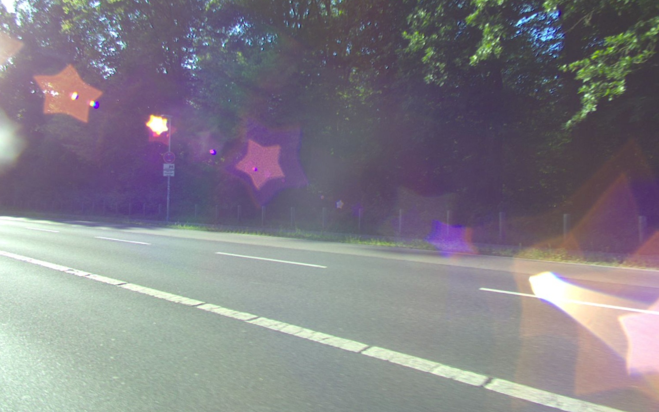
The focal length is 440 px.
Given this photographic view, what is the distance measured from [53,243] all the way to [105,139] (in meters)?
15.3

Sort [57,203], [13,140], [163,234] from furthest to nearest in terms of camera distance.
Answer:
[13,140] > [57,203] > [163,234]

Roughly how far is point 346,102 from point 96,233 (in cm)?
1545

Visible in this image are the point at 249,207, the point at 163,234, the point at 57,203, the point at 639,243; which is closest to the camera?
the point at 639,243

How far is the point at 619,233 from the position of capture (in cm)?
1370

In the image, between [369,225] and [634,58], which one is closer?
[634,58]

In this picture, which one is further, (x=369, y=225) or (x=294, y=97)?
(x=294, y=97)

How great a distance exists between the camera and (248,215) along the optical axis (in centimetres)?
2259

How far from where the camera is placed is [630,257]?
11.0 m

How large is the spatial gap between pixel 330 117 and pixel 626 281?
1645 cm

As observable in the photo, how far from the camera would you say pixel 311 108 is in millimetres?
19199

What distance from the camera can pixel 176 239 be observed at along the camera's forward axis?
45.5 ft

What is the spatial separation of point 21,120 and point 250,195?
33701mm

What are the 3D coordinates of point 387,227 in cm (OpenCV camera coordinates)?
(215, 75, 1677)

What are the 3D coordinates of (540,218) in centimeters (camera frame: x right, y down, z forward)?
(697, 38, 1532)

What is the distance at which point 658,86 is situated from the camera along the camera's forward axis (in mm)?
12165

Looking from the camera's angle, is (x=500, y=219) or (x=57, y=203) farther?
(x=57, y=203)

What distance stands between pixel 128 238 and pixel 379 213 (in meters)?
9.26

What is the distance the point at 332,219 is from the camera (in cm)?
1923

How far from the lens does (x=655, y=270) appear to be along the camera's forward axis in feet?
27.2

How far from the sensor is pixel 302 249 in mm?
11022

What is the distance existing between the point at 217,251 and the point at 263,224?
10000 mm

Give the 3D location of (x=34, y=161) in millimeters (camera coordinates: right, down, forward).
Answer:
(-26434, -3831, 37735)
